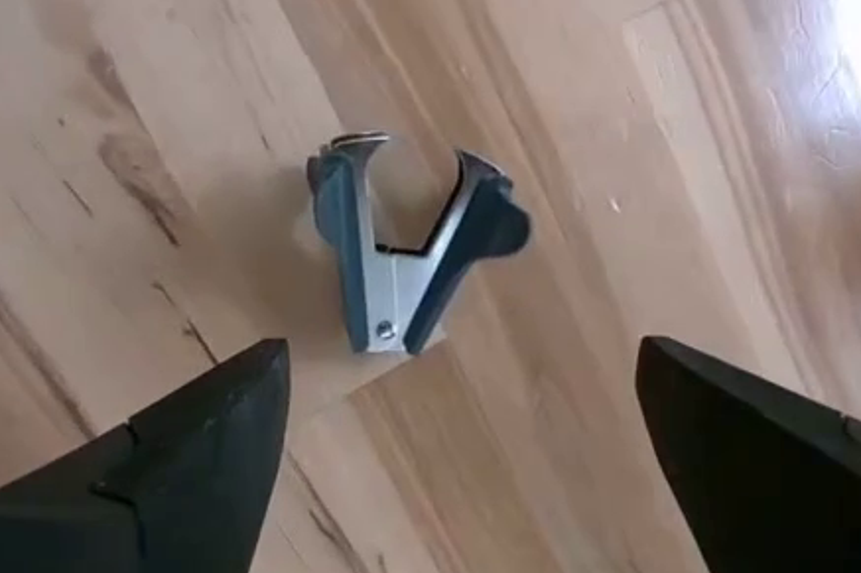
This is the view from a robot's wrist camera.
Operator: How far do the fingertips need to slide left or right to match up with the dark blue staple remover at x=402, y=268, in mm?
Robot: 13 millimetres left.
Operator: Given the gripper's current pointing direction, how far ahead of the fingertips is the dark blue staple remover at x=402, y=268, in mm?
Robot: 51 millimetres.
